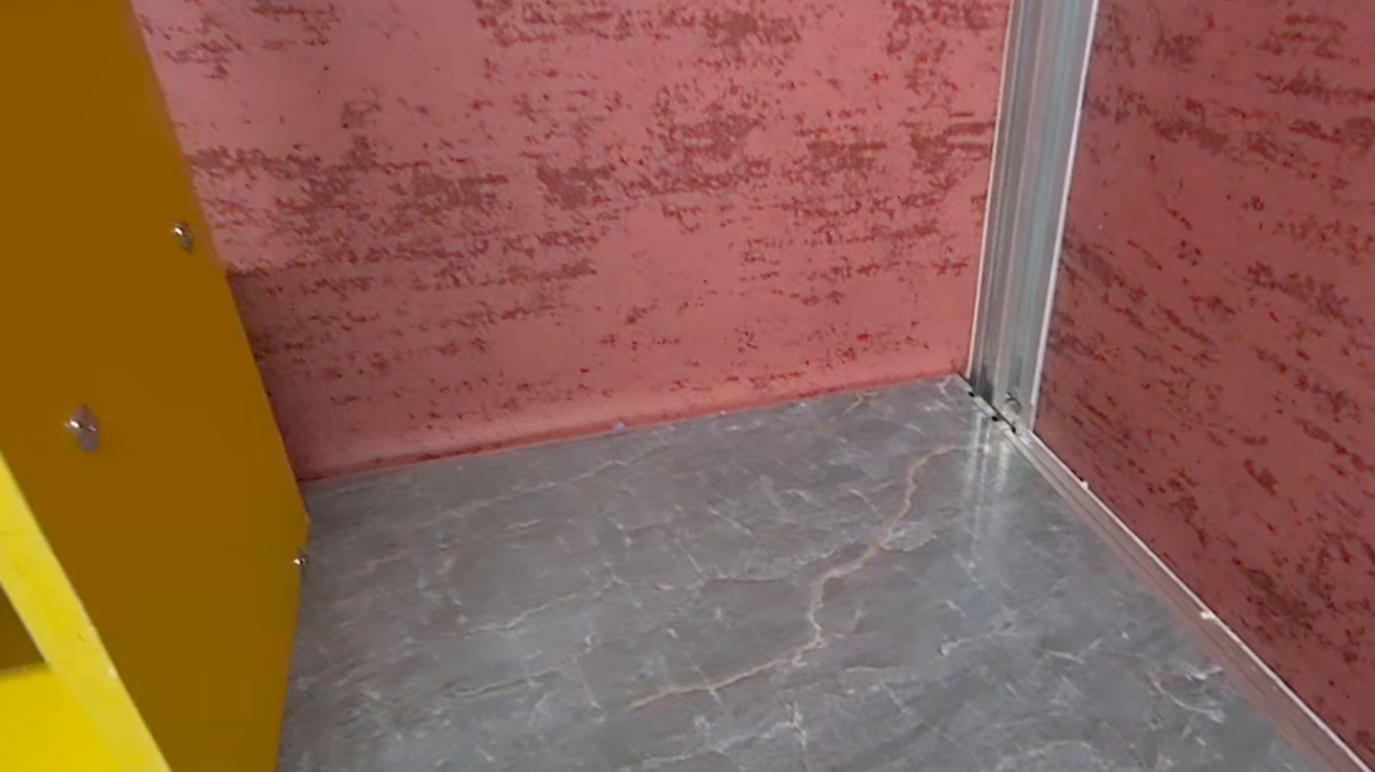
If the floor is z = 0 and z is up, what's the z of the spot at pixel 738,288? 5 cm.
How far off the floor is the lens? 26 cm.
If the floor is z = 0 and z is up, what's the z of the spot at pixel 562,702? 0 cm.
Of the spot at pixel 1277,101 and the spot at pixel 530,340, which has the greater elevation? The spot at pixel 1277,101.
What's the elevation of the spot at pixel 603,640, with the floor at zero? 0 cm.
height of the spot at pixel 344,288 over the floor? 8 cm.
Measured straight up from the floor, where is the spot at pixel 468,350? 4 cm.
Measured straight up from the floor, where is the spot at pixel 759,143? 12 cm.
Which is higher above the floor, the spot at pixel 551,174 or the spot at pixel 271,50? The spot at pixel 271,50.
